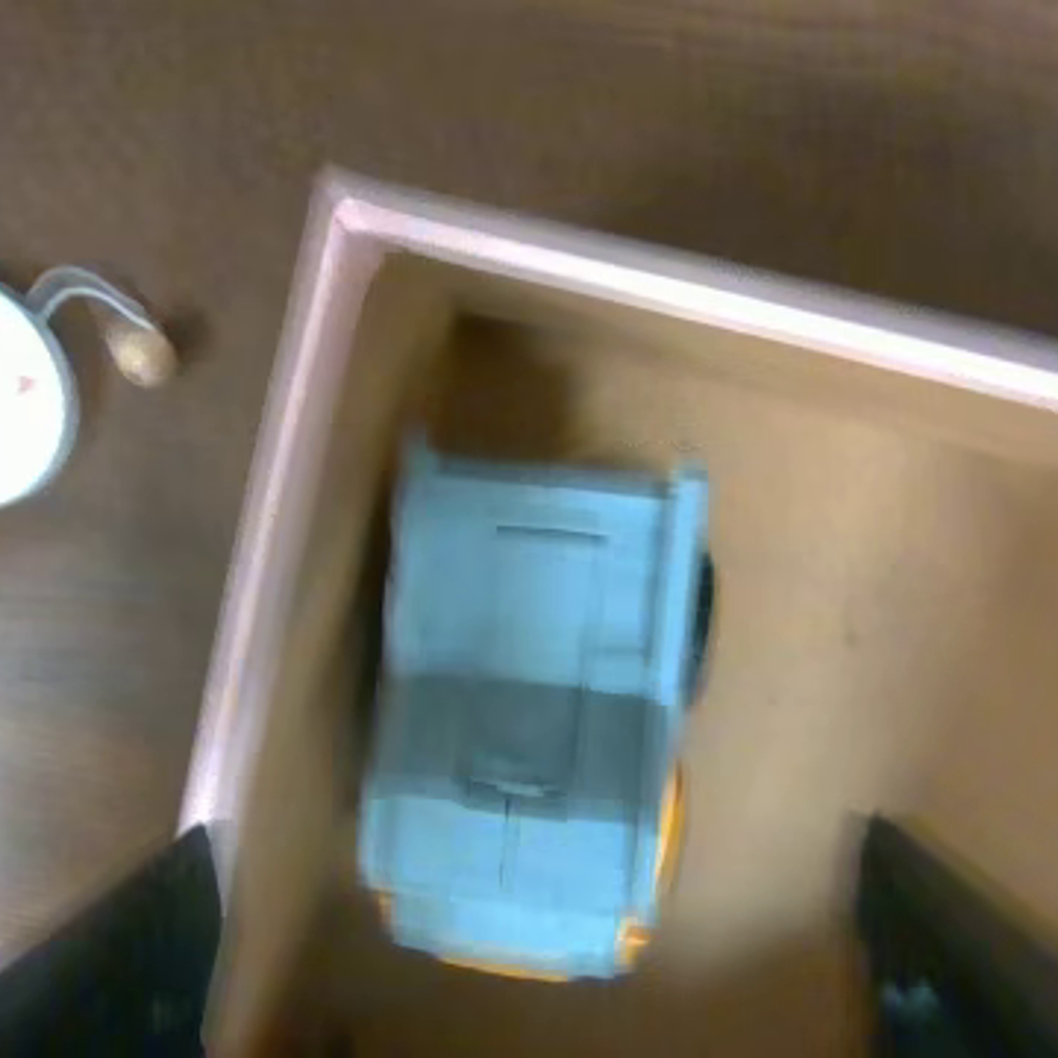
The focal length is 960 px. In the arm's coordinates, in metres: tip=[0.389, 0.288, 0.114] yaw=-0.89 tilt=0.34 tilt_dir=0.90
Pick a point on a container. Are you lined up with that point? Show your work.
Container: at (1038, 530)
Going straight down, the gripper lands at: (537, 725)
Gap right in the image ~ 0.103 m
Gap up in the image ~ 0.024 m
Image right, in the arm's axes = (cos(yaw), sin(yaw)) = (cos(-0.89), sin(-0.89)) = (0.629, -0.777)
Image up, in the arm's axes = (-sin(yaw), cos(yaw)) = (0.777, 0.629)
Move = gap right * image right + gap up * image up = 0.103 * (0.629, -0.777) + 0.024 * (0.777, 0.629) = (0.083, -0.065) m
Goal = tip + move = (0.389, 0.288) + (0.083, -0.065) = (0.472, 0.223) m
Length of the move = sqrt(0.083**2 + (-0.065)**2) = 0.105 m
Lined up (within 0.02 m)? 0.105 >= 0.02, so no
